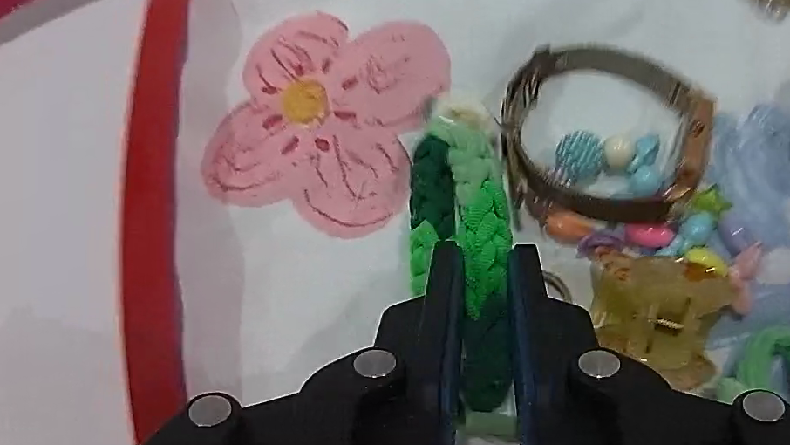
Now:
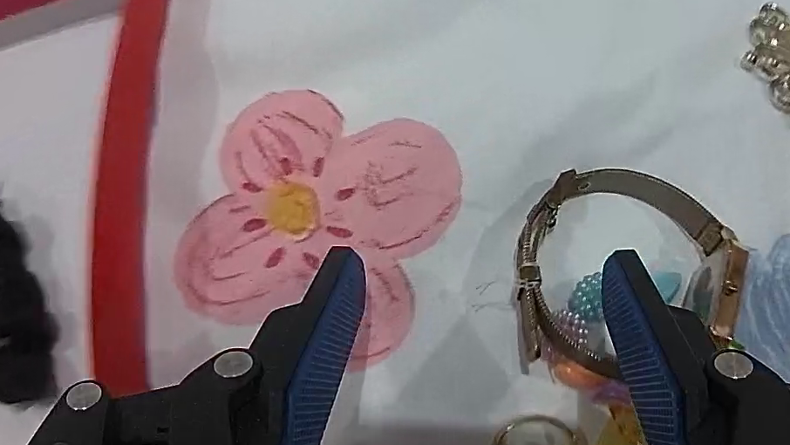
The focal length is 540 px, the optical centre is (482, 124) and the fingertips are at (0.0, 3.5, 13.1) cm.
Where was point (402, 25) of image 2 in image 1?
out of view
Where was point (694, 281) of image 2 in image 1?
[671, 143]
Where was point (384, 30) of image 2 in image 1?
out of view
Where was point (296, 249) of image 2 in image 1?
[308, 137]
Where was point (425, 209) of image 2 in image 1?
[418, 90]
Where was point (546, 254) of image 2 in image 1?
[530, 123]
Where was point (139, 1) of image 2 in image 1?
out of view
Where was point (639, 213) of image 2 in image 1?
[616, 85]
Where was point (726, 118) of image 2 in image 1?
[692, 5]
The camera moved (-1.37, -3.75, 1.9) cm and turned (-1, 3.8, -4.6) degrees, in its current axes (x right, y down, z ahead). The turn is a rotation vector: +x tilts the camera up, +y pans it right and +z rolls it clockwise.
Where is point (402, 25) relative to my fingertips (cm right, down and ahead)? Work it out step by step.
Match in image 1: out of view, so can't triangulate
Estimated depth ≈ 16.5 cm
Right of the camera = (x − centre x) × depth / focal length = (402 − 482) × 16.5 / 540 = -2.4 cm
Down from the camera = (y − centre y) × depth / focal length = (25 − 124) × 16.5 / 540 = -3.0 cm
From the fingertips = (right, down, depth) − fingertips = (-2.4, -3.0, 16.5) − (0.0, 3.5, 13.1) = (-2.4, -6.5, 3.4) cm
Would closing now pinch that exact spot? no
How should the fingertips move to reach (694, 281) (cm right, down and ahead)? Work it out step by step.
Match in image 1: (671, 143)
Lens distortion: too large to triangulate
Estimated depth ≈ 14.0 cm
Right of the camera ≈ 6.0 cm
Down from the camera ≈ 4.4 cm
From the fingertips = (right, down, depth) − fingertips = (6.0, 4.4, 14.0) − (0.0, 3.5, 13.1) = (6.0, 0.9, 0.9) cm
Would closing now pinch that exact spot? no
